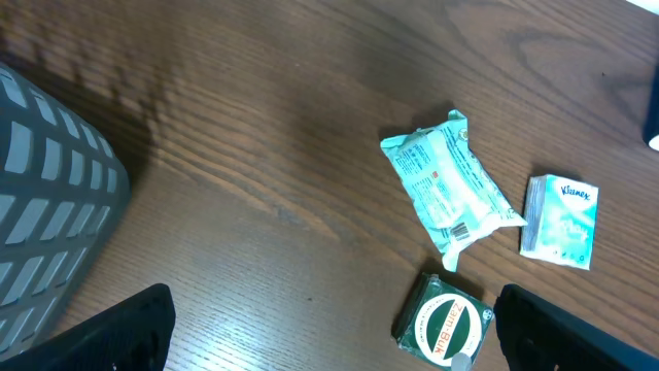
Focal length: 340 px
**Question:** To keep clear of the printed barcode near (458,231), should the operator jog the gripper to the left or right, as seen in the camera image?
**Answer:** left

**Question:** If the Kleenex pack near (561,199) tows the printed barcode behind it, which way is the pair heading in the image, left or right?
**Answer:** right

**Question:** If the gripper slid straight sideways into the Kleenex pack, which side of the Kleenex pack, as the camera sees it, would not take the hit, left or right?
**Answer:** right

**Question:** Should someone behind the camera, looking the same way, grab the pale green wipes packet near (463,209) with their right or left hand if they want to reach across their body?
**Answer:** left

